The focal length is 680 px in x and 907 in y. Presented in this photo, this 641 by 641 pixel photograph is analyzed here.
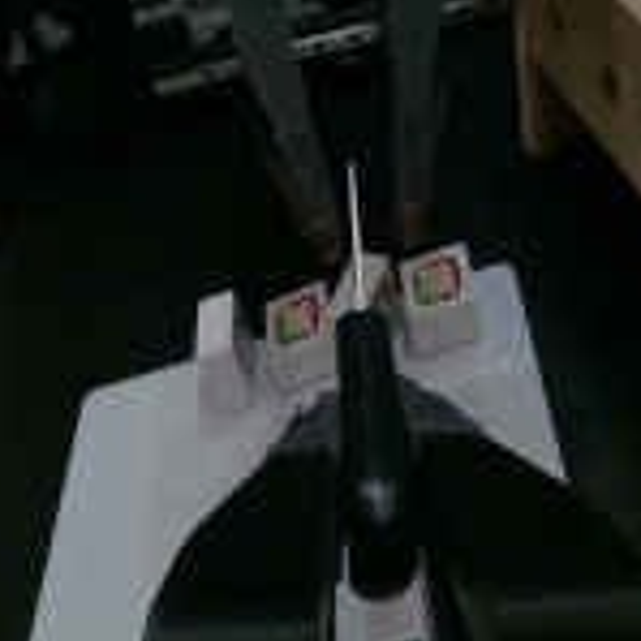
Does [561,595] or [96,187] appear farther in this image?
[96,187]

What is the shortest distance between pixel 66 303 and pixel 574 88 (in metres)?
0.345

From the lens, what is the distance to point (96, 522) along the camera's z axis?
350 millimetres

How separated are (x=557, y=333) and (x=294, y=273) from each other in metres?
0.162

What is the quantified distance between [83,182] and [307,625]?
0.551m

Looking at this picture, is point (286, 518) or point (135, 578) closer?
point (286, 518)

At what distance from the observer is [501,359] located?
331mm

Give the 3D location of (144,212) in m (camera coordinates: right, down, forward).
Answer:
(-0.134, -0.061, 0.517)

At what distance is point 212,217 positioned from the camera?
48.4cm

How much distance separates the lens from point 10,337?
1.554ft

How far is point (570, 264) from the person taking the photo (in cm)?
35.5

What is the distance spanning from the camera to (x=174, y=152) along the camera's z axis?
1.828 ft

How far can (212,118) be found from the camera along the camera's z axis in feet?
1.877

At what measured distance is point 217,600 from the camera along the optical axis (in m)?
0.077

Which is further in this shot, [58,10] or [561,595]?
[58,10]

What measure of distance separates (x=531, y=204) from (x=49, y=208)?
0.389 m

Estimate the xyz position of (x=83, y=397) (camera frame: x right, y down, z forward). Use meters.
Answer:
(-0.143, 0.035, 0.412)
